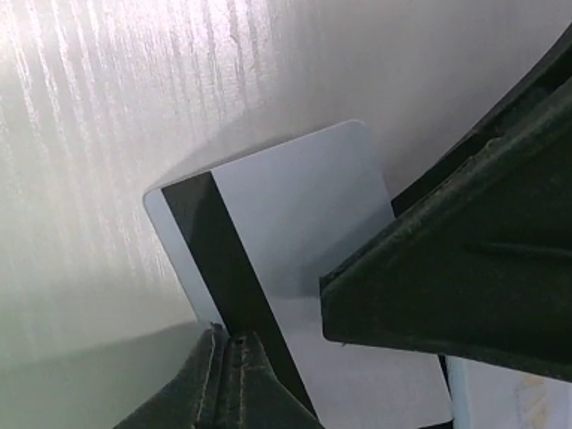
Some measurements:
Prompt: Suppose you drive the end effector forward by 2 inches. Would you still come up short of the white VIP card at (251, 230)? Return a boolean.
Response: False

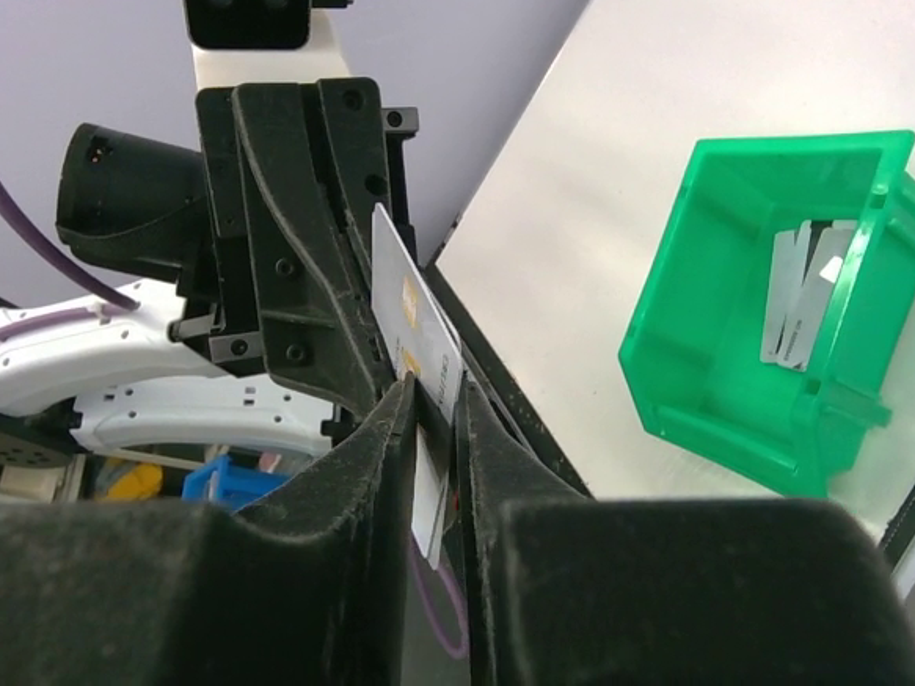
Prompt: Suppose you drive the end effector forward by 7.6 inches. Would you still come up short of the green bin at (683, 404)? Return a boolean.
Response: False

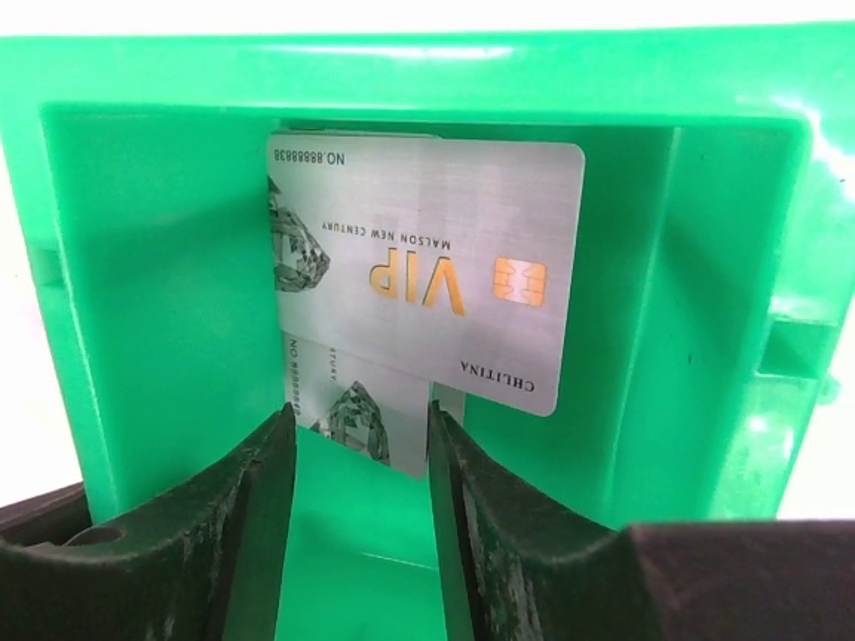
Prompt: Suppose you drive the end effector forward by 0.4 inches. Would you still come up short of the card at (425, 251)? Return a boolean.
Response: True

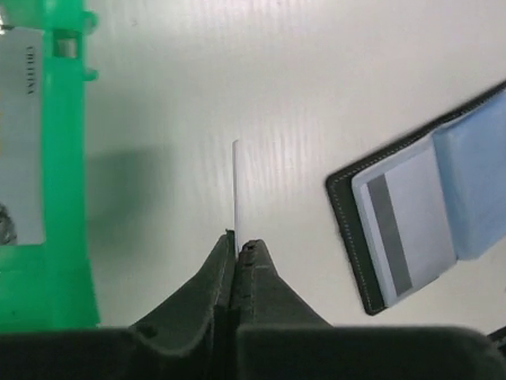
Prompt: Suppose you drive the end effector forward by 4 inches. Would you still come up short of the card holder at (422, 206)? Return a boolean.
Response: False

